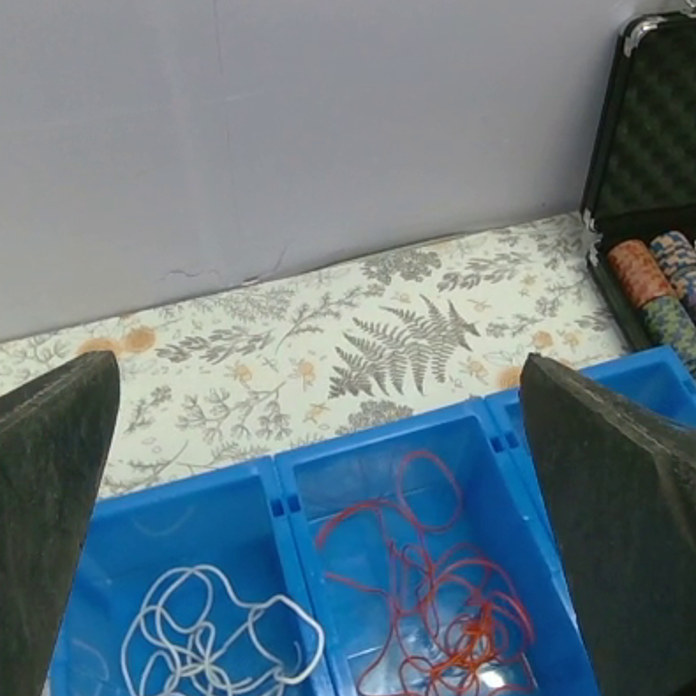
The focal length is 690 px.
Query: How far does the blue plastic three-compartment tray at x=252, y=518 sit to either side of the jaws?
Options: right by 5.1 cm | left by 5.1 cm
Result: left by 5.1 cm
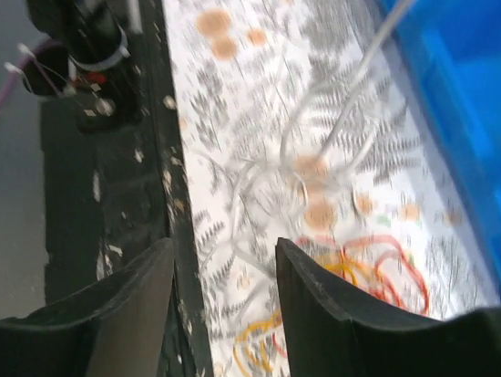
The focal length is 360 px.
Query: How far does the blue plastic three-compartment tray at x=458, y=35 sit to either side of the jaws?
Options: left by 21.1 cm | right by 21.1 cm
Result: right by 21.1 cm
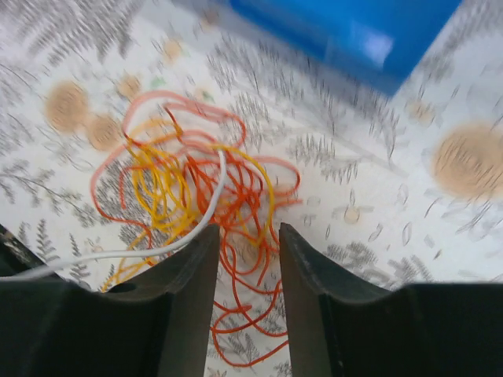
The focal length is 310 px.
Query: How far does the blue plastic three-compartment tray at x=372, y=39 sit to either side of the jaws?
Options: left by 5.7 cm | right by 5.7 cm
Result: right by 5.7 cm
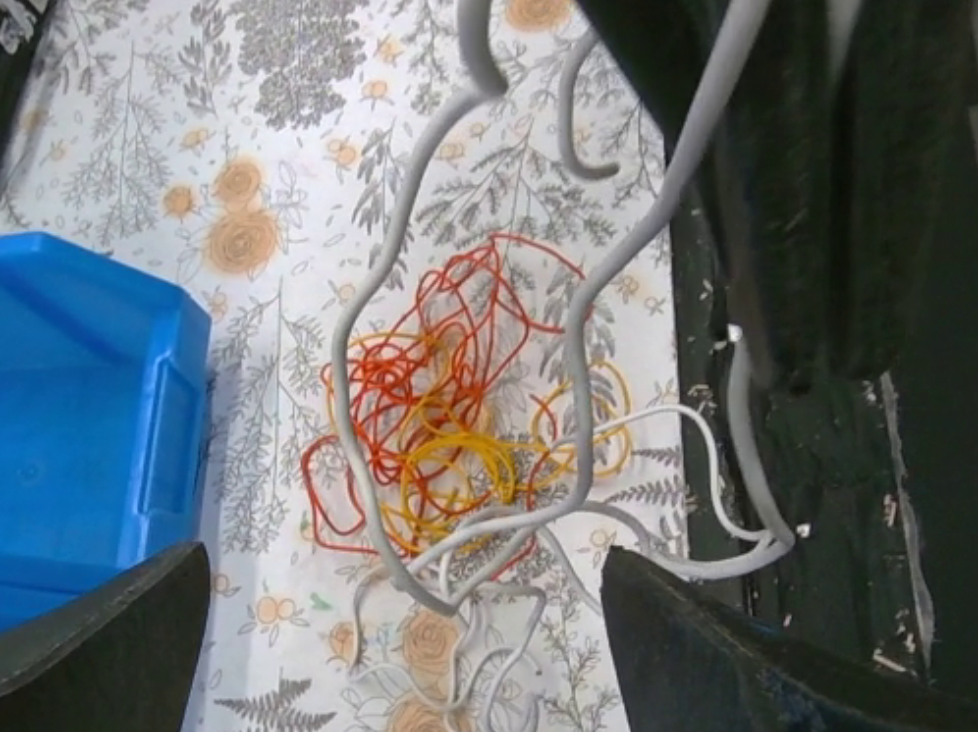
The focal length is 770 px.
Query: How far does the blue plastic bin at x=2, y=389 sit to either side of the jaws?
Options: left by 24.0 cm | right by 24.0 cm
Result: left by 24.0 cm
